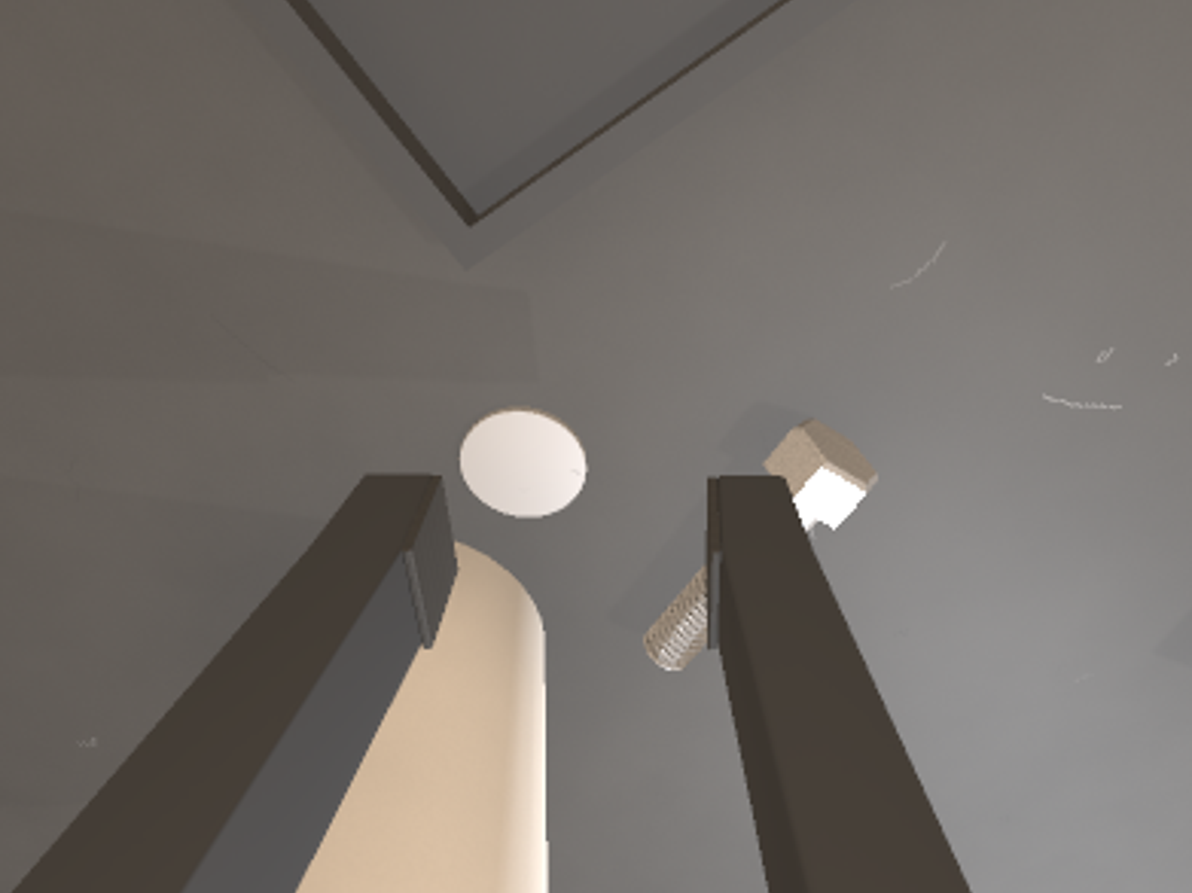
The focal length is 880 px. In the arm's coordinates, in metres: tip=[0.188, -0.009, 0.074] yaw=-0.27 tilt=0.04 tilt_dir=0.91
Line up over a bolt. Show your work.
Bolt: at (818, 492)
Going straight down, the gripper lands at: (604, 363)
Gap right in the picture ≈ 0.041 m
Gap up in the picture ≈ -0.018 m
Picture right, in the arm's axes = (cos(yaw), sin(yaw)) = (cos(-0.27), sin(-0.27)) = (0.964, -0.267)
Picture up, in the arm's axes = (-sin(yaw), cos(yaw)) = (0.267, 0.964)
Move = gap right · picture right + gap up · picture up = 0.041 · (0.964, -0.267) + (-0.018) · (0.267, 0.964) = (0.035, -0.028) m
Target = tip + move = (0.188, -0.009) + (0.035, -0.028) = (0.223, -0.037) m
Length of the move = √(0.035² + (-0.028)²) = 0.045 m
Lined up already (within 0.02 m)? 0.045 ≥ 0.02, so no
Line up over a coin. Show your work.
Coin: at (522, 461)
Going straight down, the gripper lands at: (604, 363)
Gap right in the picture ≈ -0.017 m
Gap up in the picture ≈ -0.020 m
Picture right, in the arm's axes = (cos(yaw), sin(yaw)) = (cos(-0.27), sin(-0.27)) = (0.964, -0.267)
Picture up, in the arm's axes = (-sin(yaw), cos(yaw)) = (0.267, 0.964)
Move = gap right · picture right + gap up · picture up = -0.017 · (0.964, -0.267) + (-0.020) · (0.267, 0.964) = (-0.022, -0.015) m
Target = tip + move = (0.188, -0.009) + (-0.022, -0.015) = (0.166, -0.024) m
Length of the move = √((-0.022)² + (-0.015)²) = 0.027 m
Lined up already (within 0.02 m)? 0.027 ≥ 0.02, so no
